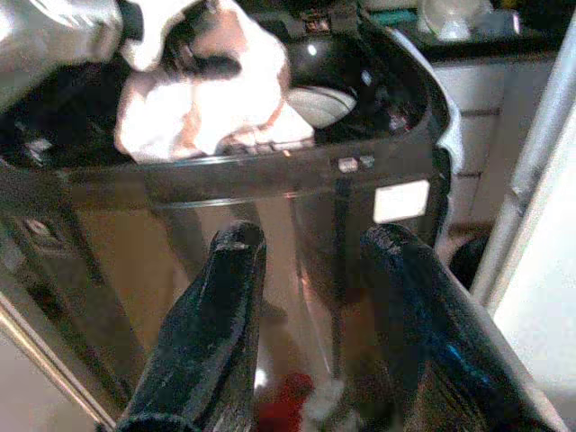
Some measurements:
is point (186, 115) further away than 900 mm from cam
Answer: No.
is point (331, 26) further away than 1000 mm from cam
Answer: No.
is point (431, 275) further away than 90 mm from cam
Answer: No.
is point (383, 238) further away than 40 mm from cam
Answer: Yes.
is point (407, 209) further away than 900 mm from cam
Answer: No.
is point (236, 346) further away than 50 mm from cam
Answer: Yes.
